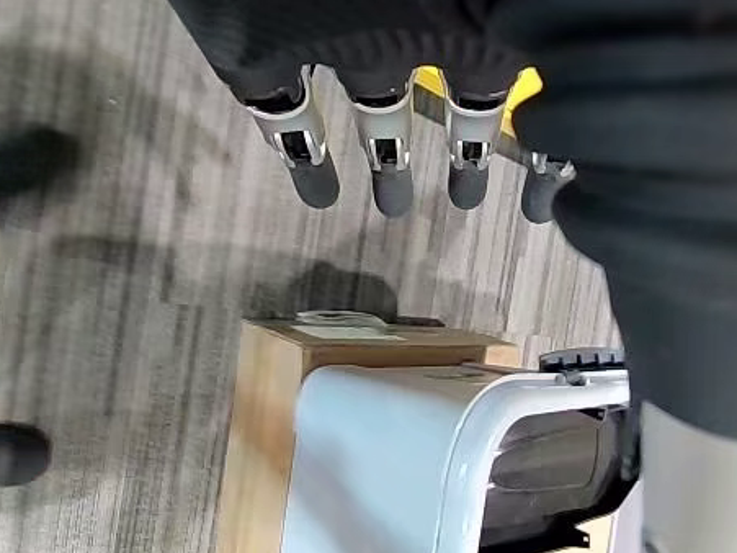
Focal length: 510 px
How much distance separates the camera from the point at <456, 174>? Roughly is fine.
185 mm

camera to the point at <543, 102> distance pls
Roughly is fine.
62 mm

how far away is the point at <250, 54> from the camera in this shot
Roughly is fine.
91 mm

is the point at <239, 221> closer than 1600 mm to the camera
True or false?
True

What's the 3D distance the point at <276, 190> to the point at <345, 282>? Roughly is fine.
163 mm

